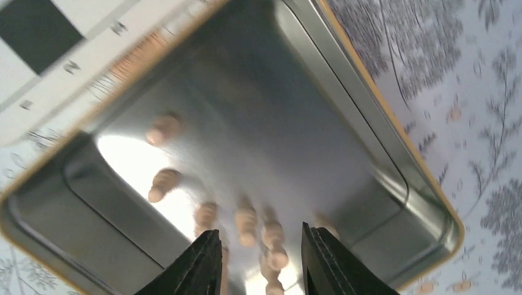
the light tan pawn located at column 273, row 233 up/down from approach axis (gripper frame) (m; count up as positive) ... -0.07
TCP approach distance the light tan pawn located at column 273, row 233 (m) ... 0.08
